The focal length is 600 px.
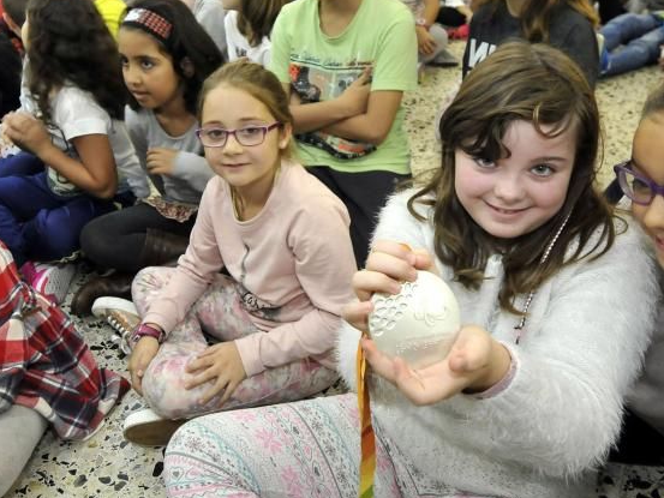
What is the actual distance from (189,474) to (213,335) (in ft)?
1.98

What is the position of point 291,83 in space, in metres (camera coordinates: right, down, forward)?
(-0.14, -0.55, 1.95)

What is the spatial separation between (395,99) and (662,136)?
40.0 inches

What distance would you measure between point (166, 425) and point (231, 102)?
28.8 inches

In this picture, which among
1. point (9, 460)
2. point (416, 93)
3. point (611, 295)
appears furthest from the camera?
point (416, 93)

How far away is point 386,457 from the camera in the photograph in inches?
44.9

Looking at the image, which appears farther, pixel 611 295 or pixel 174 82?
pixel 174 82

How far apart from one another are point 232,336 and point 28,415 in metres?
0.51

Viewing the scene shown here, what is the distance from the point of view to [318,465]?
1119mm

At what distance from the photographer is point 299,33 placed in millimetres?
1898

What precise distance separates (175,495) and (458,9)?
3.81m

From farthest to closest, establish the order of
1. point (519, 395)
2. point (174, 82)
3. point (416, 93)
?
point (416, 93) → point (174, 82) → point (519, 395)

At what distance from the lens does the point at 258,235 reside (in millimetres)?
1350

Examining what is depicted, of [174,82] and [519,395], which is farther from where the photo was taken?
[174,82]

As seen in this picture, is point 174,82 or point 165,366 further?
point 174,82

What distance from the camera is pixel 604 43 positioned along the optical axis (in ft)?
11.2

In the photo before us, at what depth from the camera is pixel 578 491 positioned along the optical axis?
1.06 meters

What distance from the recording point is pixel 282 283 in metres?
1.40

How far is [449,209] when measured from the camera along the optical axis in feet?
3.44

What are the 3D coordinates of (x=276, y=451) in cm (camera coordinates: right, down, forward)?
(-10, 35, 110)

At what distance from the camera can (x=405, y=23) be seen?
70.1 inches

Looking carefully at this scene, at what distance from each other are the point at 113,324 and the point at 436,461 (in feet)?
3.41

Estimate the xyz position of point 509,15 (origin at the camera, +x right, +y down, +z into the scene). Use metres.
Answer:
(0.54, -0.73, 1.88)
